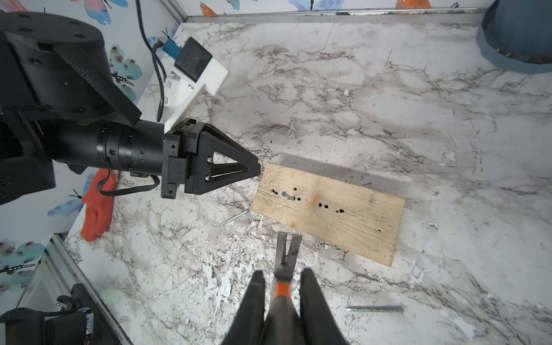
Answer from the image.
> Do you know how wide the wooden block is? Use inches.
~3.1 inches
> Tell me the distance from the camera to the wooden block. Use inches.
~10.0 inches
> What would the wooden block measure tip to tip? Use inches.
~7.7 inches
